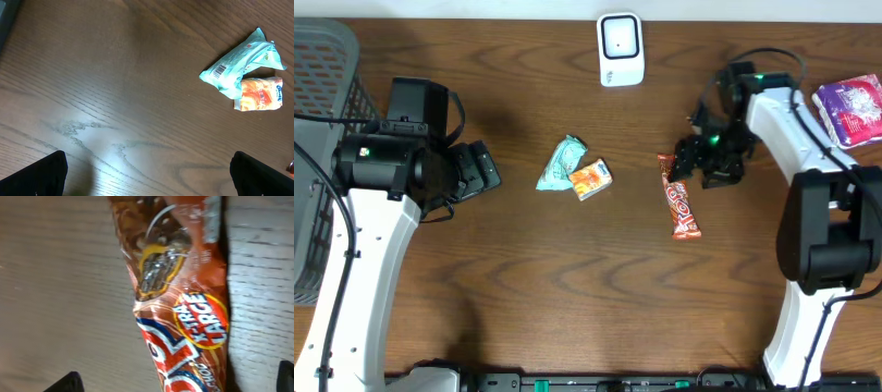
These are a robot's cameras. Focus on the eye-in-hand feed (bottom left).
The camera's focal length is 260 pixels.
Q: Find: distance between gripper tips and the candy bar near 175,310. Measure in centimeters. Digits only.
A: 3.3
